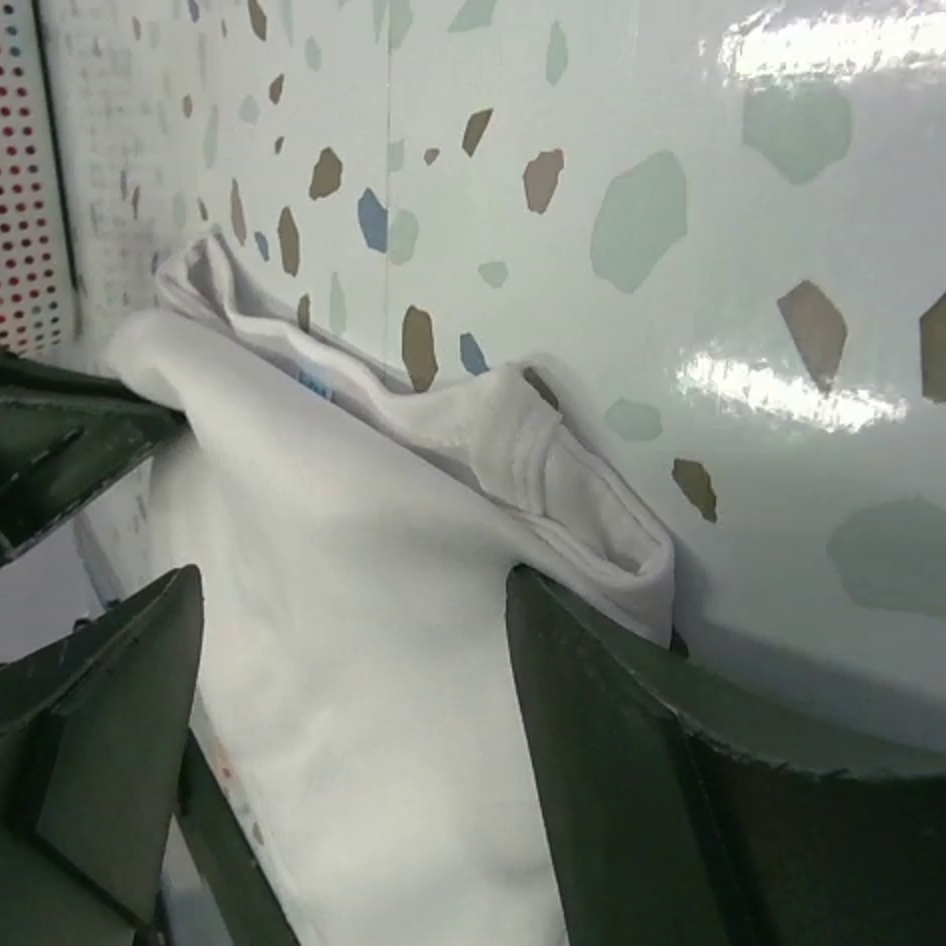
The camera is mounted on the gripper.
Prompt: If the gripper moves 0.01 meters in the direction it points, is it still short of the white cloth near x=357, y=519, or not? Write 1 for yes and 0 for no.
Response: 1

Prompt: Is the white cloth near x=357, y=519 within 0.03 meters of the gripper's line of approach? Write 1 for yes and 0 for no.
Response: 1

